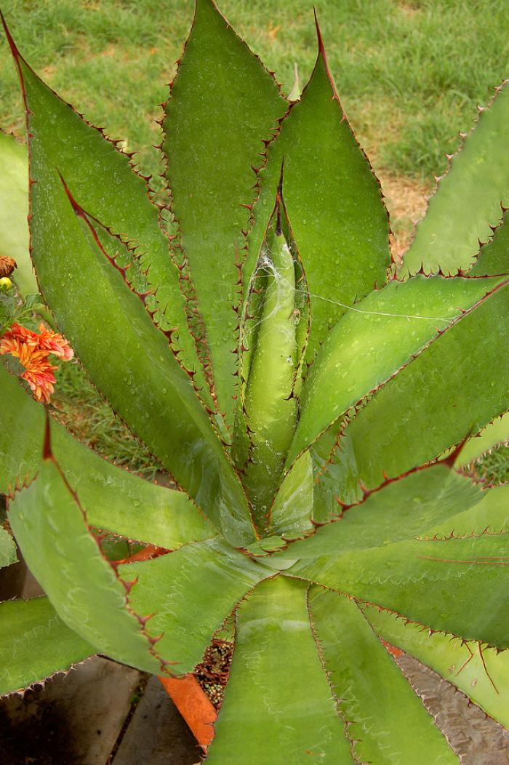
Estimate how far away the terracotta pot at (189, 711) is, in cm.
120.3
